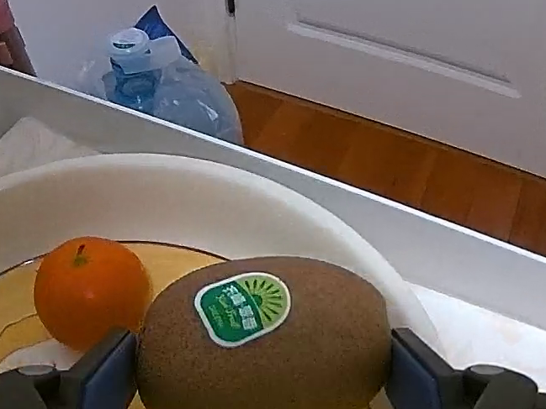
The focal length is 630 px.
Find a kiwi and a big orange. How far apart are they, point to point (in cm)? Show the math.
Kiwi: pixel (253, 351), depth ~ 11.6 cm
Big orange: pixel (89, 283), depth ~ 18.0 cm
Gap in the image plane ~ 4.9 cm
Depth gap = 18.0 - 11.6 = 6.4 cm
Straight-line distance = sqrt(gap in the image plane**2 + depth gap**2) = sqrt(4.9**2 + 6.4**2) = 8.1 cm
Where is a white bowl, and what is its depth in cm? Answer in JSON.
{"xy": [225, 211], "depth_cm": 20.8}
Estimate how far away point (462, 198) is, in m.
1.22
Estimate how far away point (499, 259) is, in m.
0.19
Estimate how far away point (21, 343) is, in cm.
19.7
